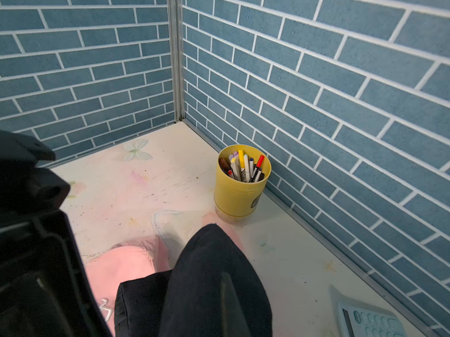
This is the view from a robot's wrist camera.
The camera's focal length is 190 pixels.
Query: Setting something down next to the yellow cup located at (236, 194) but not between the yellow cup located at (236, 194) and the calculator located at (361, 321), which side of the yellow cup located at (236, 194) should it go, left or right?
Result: left
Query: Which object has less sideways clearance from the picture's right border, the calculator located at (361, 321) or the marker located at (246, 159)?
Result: the calculator
